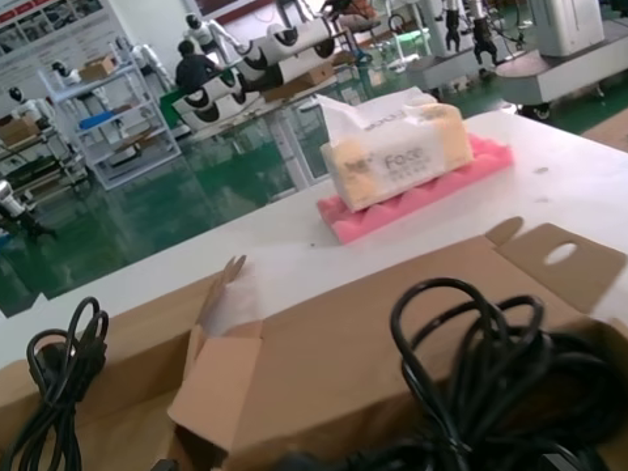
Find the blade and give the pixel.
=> no blade visible
Which one's further back, the tissue pack or the point at (x=132, y=423)?
=> the tissue pack
